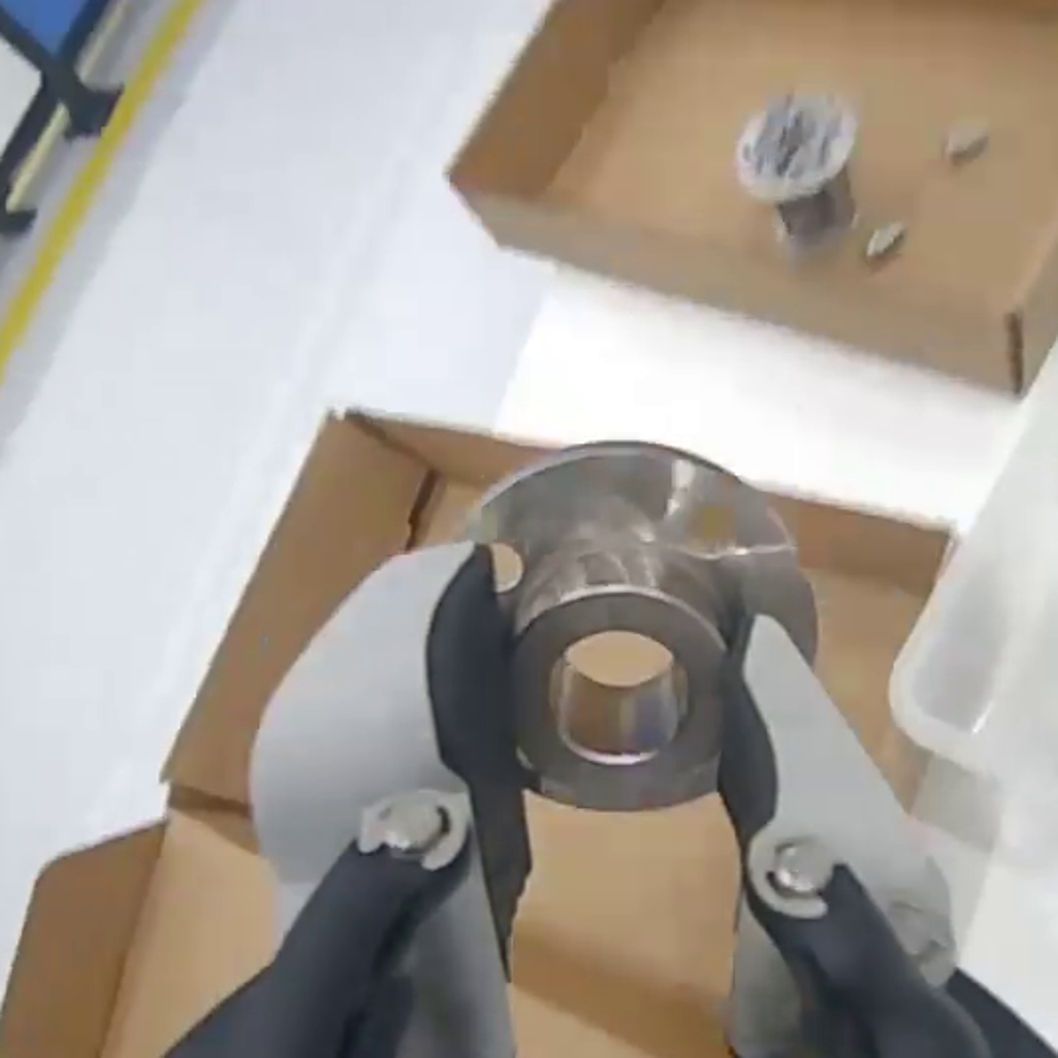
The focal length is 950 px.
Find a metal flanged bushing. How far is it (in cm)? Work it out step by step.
Location: (633, 557)
Opposite edges: (611, 445), (696, 797)
Apparent span = √((696 - 611)² + (797 - 445)²) = 362 px
Actual span ≈ 5.2 cm
Distance = focal length × actual span / apparent span = 950 × 5.2 / 362 = 13.6 cm
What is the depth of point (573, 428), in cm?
49.1
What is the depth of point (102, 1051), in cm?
44.0
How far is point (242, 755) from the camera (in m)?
0.469
